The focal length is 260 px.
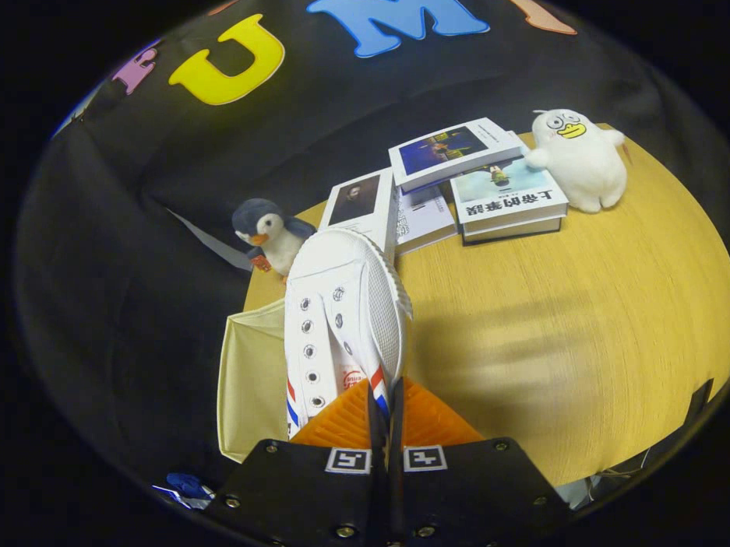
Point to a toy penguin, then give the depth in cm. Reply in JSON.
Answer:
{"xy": [269, 233], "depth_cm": 47.2}

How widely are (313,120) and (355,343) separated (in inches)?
27.11

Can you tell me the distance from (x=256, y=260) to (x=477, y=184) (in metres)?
0.49

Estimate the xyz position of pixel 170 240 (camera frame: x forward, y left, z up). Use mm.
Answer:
(790, 776, 158)

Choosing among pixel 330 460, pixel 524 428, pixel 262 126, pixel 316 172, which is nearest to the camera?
pixel 330 460

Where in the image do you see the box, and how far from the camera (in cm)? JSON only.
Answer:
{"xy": [250, 380], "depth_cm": 34.7}

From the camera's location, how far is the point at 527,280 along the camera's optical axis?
1.052 feet

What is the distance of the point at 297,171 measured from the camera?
72.1 centimetres

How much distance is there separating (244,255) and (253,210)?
0.75m

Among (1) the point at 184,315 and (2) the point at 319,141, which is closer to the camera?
(2) the point at 319,141

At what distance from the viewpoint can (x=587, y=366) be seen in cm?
21.3

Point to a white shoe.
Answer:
[340,318]

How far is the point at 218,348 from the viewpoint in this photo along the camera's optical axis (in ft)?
2.94

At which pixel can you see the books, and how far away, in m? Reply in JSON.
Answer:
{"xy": [472, 186], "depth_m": 0.371}

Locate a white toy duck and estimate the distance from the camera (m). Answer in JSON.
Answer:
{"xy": [581, 159], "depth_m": 0.232}

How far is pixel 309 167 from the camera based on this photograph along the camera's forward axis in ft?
2.33

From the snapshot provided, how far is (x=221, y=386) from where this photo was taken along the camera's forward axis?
29.9 cm

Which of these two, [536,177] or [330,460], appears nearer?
[330,460]

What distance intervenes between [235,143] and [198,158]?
16.0 cm

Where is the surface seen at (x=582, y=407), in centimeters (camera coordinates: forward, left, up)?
(18.9, -27.2, -19.5)

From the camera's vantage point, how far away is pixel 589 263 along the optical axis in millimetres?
270

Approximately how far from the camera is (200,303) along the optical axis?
34.34 inches
